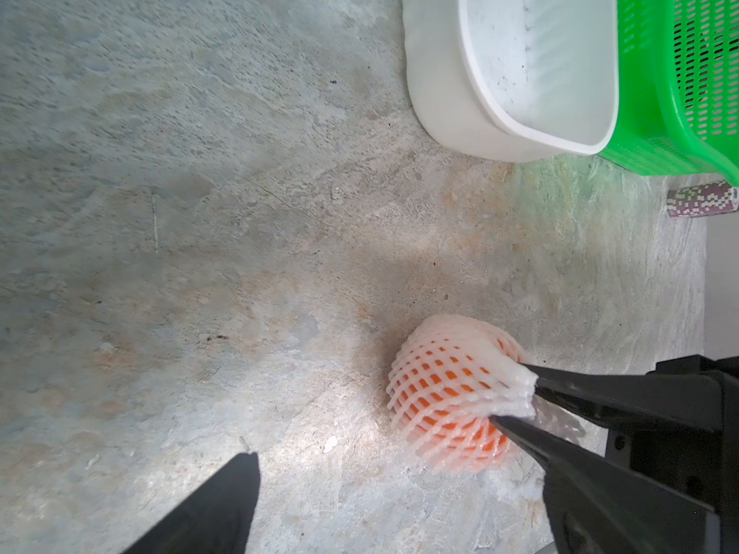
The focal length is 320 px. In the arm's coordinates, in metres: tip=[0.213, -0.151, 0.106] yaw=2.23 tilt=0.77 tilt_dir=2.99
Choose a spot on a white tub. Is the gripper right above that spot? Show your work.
White tub: at (510, 43)
Where the gripper would land: (304, 386)
Gap right in the image ≈ 0.161 m
Gap up in the image ≈ 0.236 m
Image right, in the arm's axes = (cos(yaw), sin(yaw)) = (cos(2.23), sin(2.23)) = (-0.612, 0.790)
Image up, in the arm's axes = (-sin(yaw), cos(yaw)) = (-0.790, -0.612)
Move = gap right * image right + gap up * image up = 0.161 * (-0.612, 0.790) + 0.236 * (-0.790, -0.612) = (-0.285, -0.017) m
New position = tip + move = (0.213, -0.151) + (-0.285, -0.017) = (-0.072, -0.168) m
Distance to move = sqrt((-0.285)^2 + (-0.017)^2) = 0.286 m
Lined up (within 0.02 m)? 0.286 >= 0.02, so no
